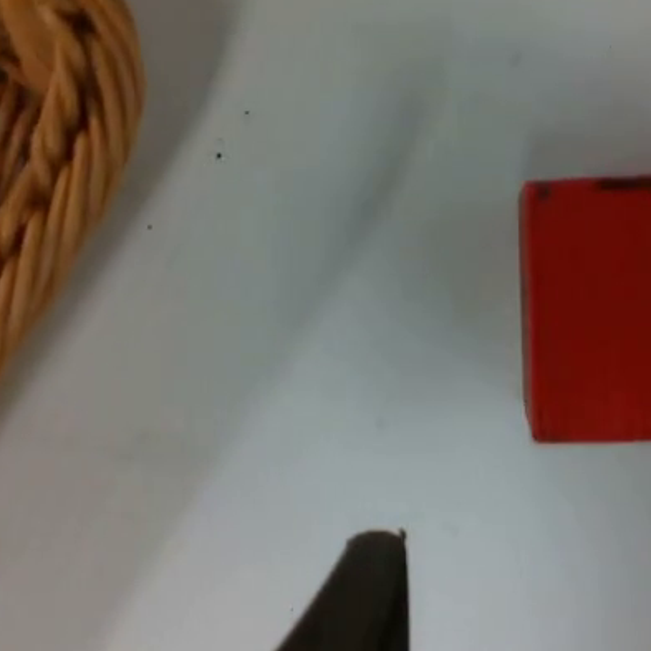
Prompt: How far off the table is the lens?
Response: 24.1 cm

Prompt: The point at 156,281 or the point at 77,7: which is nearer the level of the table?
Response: the point at 156,281

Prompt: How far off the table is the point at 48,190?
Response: 6.0 cm

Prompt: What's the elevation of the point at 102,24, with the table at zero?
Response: 6.2 cm

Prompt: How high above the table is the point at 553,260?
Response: 4.9 cm

